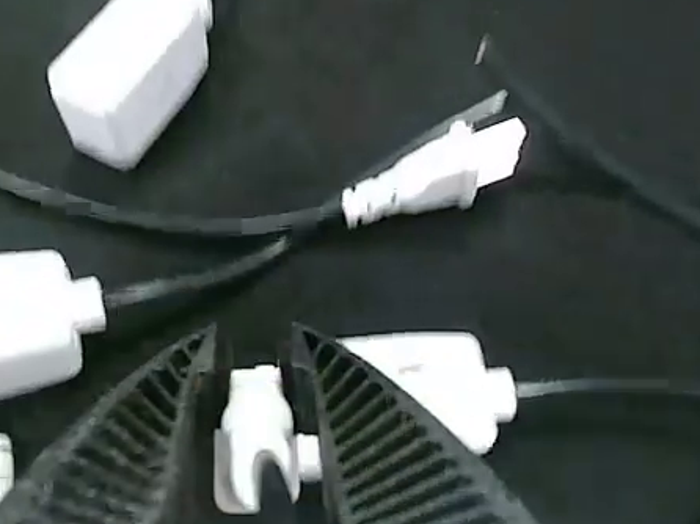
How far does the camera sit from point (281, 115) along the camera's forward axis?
21.5 cm

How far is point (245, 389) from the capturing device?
0.402 ft

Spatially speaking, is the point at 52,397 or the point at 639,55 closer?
the point at 52,397

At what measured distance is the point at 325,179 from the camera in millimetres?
208

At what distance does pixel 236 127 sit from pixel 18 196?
6.5cm

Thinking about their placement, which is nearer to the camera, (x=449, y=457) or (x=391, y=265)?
(x=449, y=457)

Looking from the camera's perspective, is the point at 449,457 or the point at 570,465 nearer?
the point at 449,457

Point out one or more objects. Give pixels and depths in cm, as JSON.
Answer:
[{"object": "two-prong plug", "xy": [435, 174], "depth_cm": 19.6}, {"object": "small white plug", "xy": [255, 429], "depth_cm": 11.7}]

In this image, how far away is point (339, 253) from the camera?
0.654 feet

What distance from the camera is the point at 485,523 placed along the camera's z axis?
86mm

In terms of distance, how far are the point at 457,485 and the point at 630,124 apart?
17.0cm

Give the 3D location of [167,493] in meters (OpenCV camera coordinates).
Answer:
(-0.023, 0.029, 0.090)

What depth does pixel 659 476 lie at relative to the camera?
0.606ft

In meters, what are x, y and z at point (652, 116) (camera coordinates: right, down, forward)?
(0.094, -0.045, 0.229)

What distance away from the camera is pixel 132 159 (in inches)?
7.83

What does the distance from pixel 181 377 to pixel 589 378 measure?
0.396 feet

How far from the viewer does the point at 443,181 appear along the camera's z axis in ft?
0.65

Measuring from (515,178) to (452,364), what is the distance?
70mm
